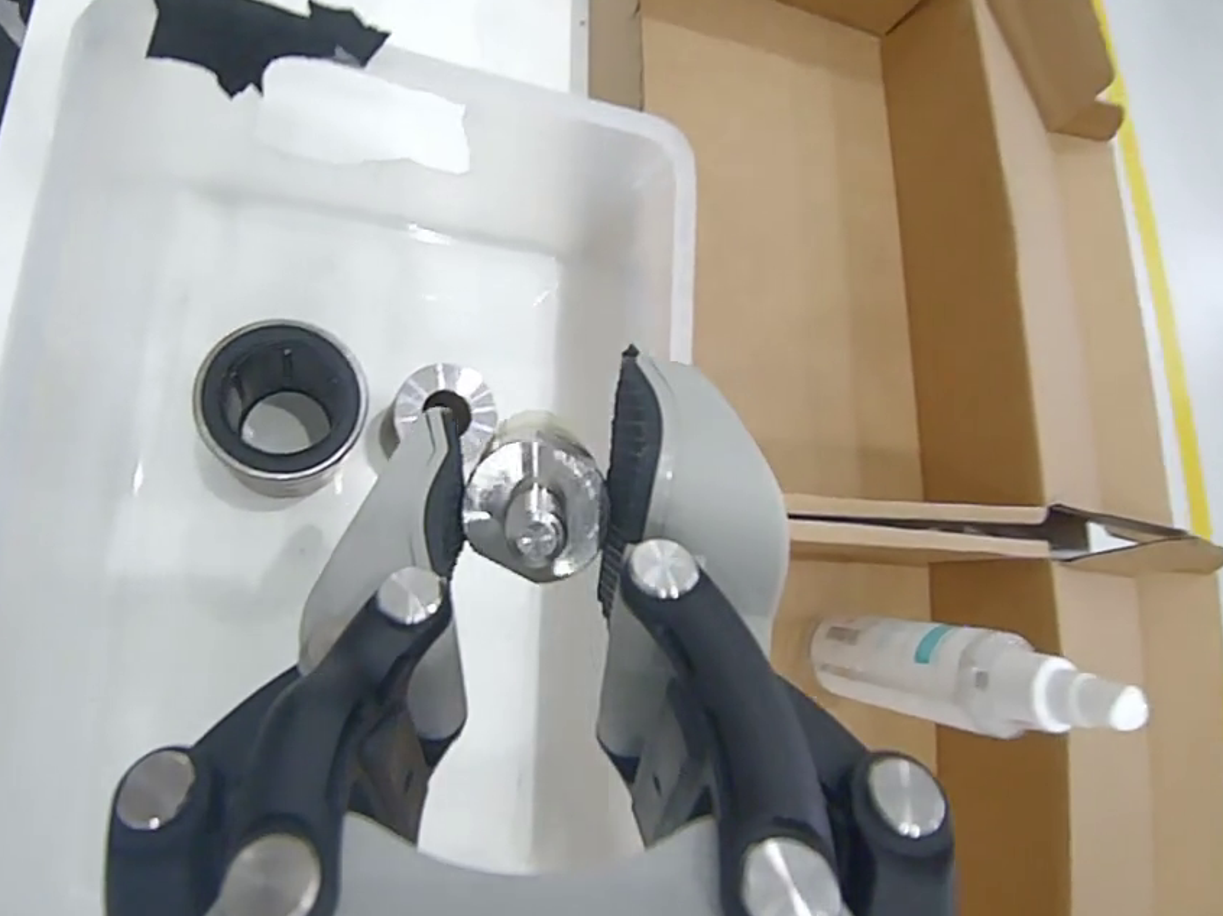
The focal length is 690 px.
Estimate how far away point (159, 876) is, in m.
0.06
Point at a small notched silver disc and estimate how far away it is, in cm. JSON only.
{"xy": [441, 385], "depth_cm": 25.3}
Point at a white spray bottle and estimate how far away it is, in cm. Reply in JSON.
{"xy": [969, 676], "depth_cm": 25.5}
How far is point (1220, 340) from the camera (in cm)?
166.8
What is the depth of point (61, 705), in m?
0.24
